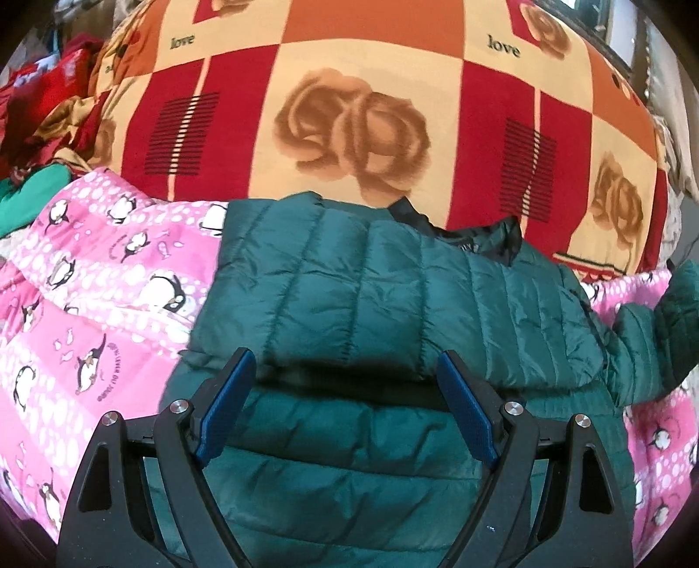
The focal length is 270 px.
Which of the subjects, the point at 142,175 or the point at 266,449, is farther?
the point at 142,175

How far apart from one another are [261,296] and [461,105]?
1.116 feet

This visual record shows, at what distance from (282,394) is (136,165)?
43.6cm

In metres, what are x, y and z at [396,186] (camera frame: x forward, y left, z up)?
(0.316, -0.062, 0.125)

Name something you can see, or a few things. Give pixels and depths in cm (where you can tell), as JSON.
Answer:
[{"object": "dark green quilted puffer jacket", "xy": [376, 315], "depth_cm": 17.6}, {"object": "pink penguin-print blanket", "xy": [88, 306]}]

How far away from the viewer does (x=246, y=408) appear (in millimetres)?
136

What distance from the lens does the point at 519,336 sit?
7.78 inches

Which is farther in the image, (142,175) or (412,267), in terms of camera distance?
(142,175)

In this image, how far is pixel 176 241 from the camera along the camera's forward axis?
254mm

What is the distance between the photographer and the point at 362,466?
0.125 metres

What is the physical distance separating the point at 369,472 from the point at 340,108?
0.367 m

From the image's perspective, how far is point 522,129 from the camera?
274mm

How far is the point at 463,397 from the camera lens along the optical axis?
0.083 meters

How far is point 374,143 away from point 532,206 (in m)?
0.244

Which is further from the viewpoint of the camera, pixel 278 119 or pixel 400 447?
pixel 278 119

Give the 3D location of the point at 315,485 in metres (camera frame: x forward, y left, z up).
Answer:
(0.114, 0.016, -0.105)

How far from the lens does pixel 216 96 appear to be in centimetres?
29.4

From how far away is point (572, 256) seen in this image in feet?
1.062
